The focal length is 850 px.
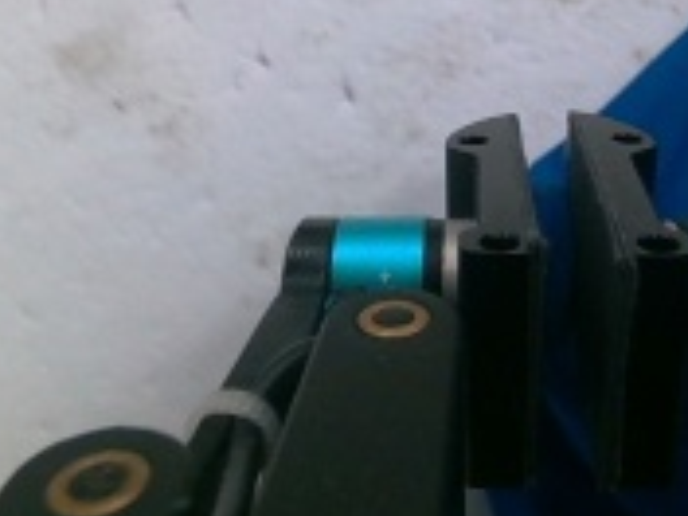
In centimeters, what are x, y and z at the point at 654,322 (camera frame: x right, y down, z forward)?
(2.9, 0.6, 7.7)

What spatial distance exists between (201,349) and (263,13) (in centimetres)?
5.4

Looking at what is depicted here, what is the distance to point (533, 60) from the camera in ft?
0.420

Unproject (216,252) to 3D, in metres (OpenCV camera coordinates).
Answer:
(-0.017, -0.001, 0.118)

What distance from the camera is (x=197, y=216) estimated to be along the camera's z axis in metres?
0.120

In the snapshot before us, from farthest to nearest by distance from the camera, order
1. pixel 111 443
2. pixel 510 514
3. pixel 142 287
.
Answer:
pixel 142 287 > pixel 510 514 > pixel 111 443

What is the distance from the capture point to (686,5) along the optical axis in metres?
0.130

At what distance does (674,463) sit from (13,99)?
0.102 m

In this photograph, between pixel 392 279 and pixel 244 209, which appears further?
pixel 244 209

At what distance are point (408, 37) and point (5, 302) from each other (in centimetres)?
6.7

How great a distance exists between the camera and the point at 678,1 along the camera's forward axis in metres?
0.131

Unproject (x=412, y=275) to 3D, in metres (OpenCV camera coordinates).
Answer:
(0.007, 0.002, 0.084)

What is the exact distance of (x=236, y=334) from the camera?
11.4cm

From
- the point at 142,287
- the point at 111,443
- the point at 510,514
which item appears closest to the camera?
the point at 111,443

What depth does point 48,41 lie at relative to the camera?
13.2 centimetres

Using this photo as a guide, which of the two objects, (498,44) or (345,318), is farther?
(498,44)

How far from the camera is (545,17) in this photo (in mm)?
131

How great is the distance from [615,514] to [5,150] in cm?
9.4

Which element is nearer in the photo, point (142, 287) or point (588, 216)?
point (588, 216)

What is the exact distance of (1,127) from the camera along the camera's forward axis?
127 millimetres

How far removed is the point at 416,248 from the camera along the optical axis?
0.085 metres

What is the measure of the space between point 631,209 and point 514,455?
27 mm

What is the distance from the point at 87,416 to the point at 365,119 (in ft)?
0.177
